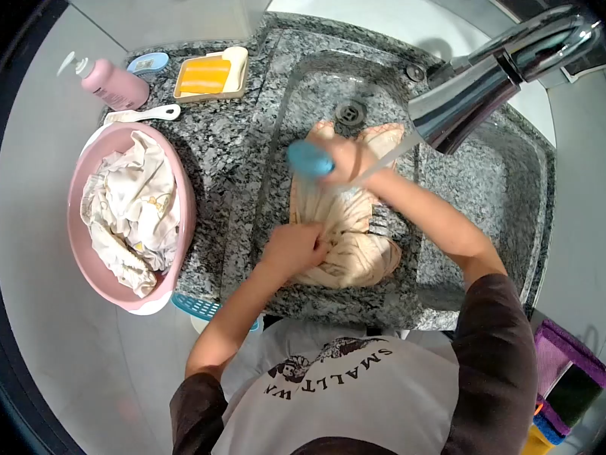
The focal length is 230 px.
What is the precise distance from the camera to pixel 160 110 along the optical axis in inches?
11.74

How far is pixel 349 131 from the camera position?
439 millimetres

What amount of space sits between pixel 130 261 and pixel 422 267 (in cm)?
66.4

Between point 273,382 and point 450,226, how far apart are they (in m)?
0.313

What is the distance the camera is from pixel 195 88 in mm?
307

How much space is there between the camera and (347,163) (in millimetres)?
353

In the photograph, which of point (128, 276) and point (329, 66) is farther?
point (329, 66)

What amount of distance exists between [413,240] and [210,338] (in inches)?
15.12

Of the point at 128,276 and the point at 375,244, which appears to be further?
the point at 375,244

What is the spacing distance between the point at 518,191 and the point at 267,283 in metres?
0.719

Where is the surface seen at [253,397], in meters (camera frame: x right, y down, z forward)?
(-0.059, 0.194, 0.211)

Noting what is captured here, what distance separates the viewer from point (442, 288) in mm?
565

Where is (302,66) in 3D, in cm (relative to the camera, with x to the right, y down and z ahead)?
(-0.5, -31.1, 37.2)

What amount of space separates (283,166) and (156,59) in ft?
1.181

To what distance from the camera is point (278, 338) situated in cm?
44.6

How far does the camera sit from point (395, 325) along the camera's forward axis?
0.387 m

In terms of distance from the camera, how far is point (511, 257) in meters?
0.462

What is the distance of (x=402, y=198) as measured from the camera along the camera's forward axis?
319 mm

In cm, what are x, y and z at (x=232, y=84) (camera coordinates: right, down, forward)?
(-11.7, -23.2, 31.3)

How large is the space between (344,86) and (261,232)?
353 mm

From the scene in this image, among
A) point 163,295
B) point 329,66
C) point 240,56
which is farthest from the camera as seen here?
point 329,66

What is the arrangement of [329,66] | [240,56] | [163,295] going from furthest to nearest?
[329,66] > [240,56] > [163,295]
